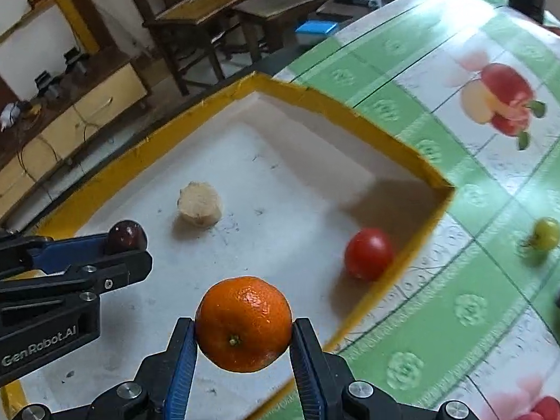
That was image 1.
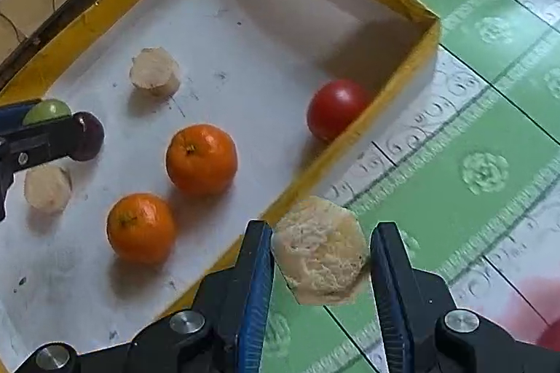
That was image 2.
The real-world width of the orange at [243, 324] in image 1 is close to 35 millimeters.
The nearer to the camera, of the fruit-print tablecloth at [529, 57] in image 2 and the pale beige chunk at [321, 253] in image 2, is the pale beige chunk.
